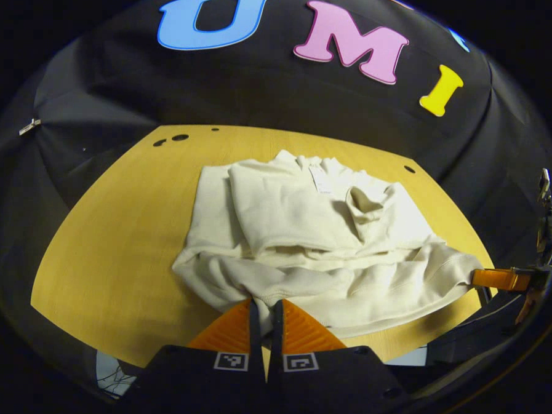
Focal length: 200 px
1. For this image, determine the depth of point (338, 321).
Options: 29 cm | 13 cm
13 cm
2. Measure how far point (379, 171) and point (287, 208) are from each other.
Options: 42 cm | 63 cm | 18 cm | 28 cm
42 cm
3. Depth reading at point (295, 93)?
Options: 17 cm | 52 cm | 30 cm | 91 cm
52 cm
4. What is the distance between the camera and point (287, 208)?
Options: 30 cm | 59 cm
30 cm
